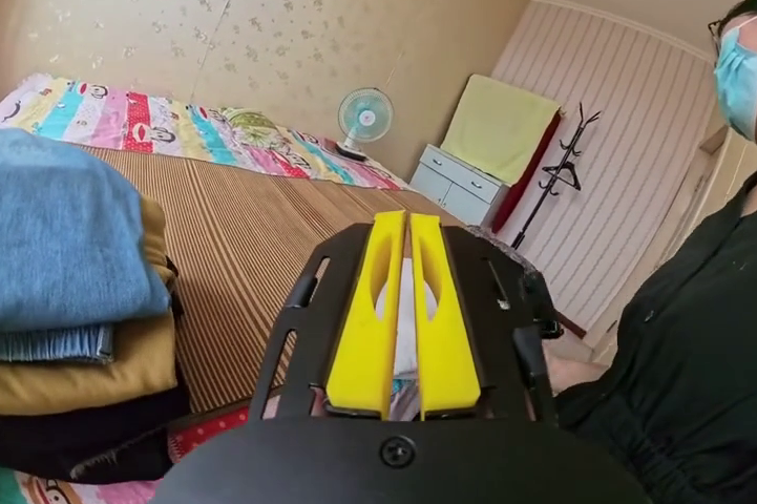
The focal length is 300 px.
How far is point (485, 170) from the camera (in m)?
2.926
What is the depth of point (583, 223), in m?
2.739
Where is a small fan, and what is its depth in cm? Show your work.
Position in the image: (366, 114)
Edge pixels: (339, 123), (390, 125)
Size in pixels = sqrt((390 - 339)**2 + (125 - 123)**2) = 51 px
Physical size ~ 35.6 cm
Depth = focal length * physical size / size in pixels = 300 * 35.6 / 51 = 209.4 cm
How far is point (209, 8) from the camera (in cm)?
108.5
